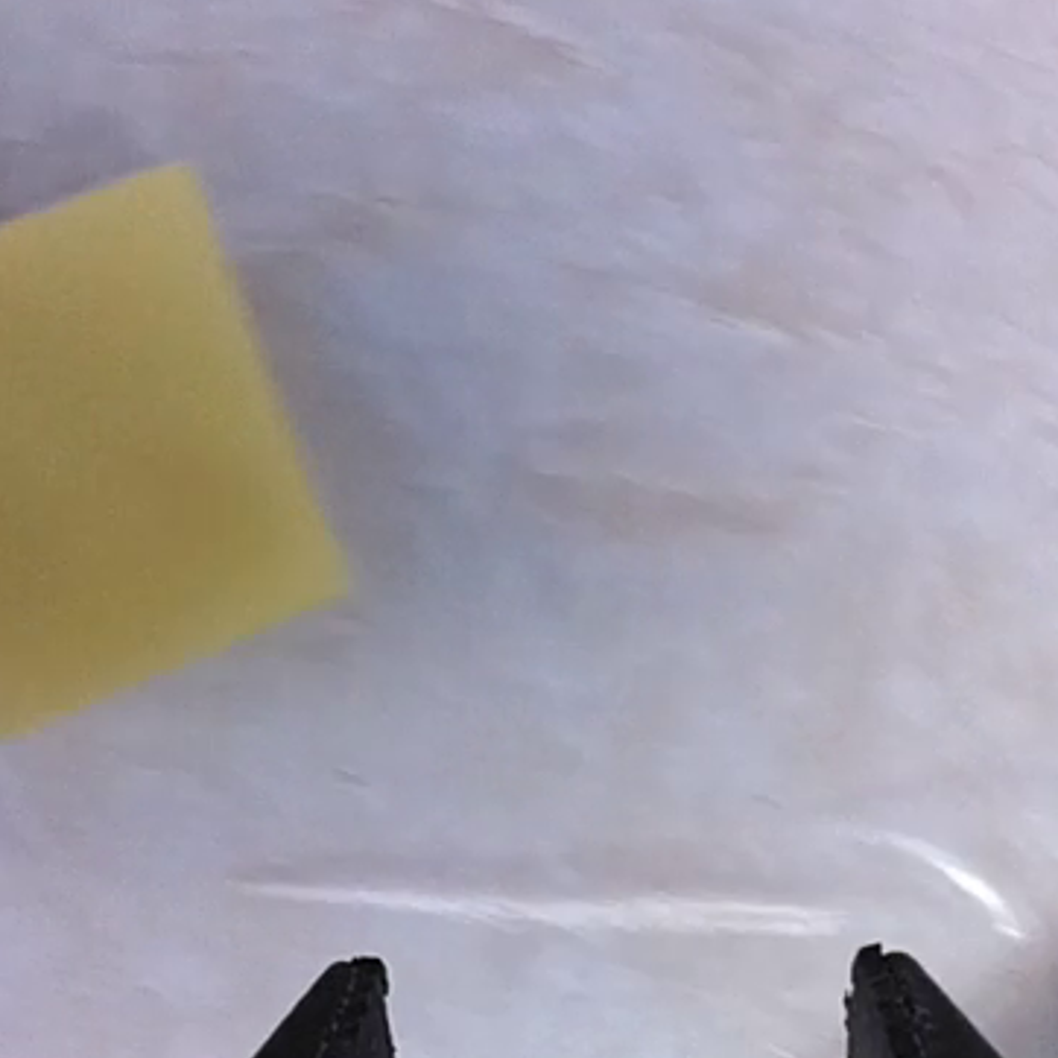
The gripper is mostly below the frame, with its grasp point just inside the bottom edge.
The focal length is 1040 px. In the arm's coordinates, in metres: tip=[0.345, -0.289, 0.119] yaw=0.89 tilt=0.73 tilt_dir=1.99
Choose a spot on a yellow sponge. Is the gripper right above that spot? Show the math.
Yellow sponge: pixel (109, 510)
Going straight down, the gripper lands at: (414, 848)
Gap right in the picture ≈ -0.058 m
Gap up in the picture ≈ 0.060 m
Picture right, in the arm's axes = (cos(yaw), sin(yaw)) = (cos(0.89), sin(0.89)) = (0.629, 0.777)
Picture up, in the arm's axes = (-sin(yaw), cos(yaw)) = (-0.777, 0.629)
Move = gap right * picture right + gap up * picture up = -0.058 * (0.629, 0.777) + 0.060 * (-0.777, 0.629) = (-0.083, -0.007) m
Goal = tip + move = (0.345, -0.289) + (-0.083, -0.007) = (0.262, -0.296) m
Distance to move = sqrt((-0.083)^2 + (-0.007)^2) = 0.083 m
Lined up (within 0.02 m)? 0.083 >= 0.02, so no
